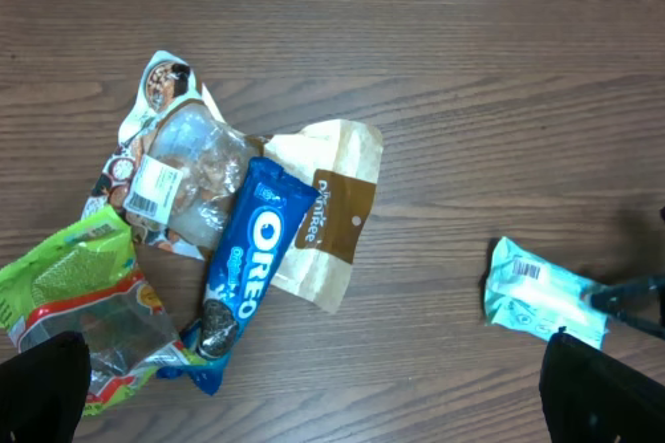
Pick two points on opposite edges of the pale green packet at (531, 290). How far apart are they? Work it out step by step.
Real size ~ 10.3 cm
Edges: (488, 277), (599, 312)
Apparent size = sqrt((599 - 488)**2 + (312 - 277)**2) = 116 px
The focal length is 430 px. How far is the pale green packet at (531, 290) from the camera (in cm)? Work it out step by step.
Depth = focal length * real size / apparent size = 430 * 10.3 / 116 = 38.2 cm
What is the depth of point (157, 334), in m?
0.31
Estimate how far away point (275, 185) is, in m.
0.32
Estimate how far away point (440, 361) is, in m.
0.40
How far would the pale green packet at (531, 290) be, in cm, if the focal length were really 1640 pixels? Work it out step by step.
Depth = focal length * real size / apparent size = 1640 * 10.3 / 116 = 145.6 cm
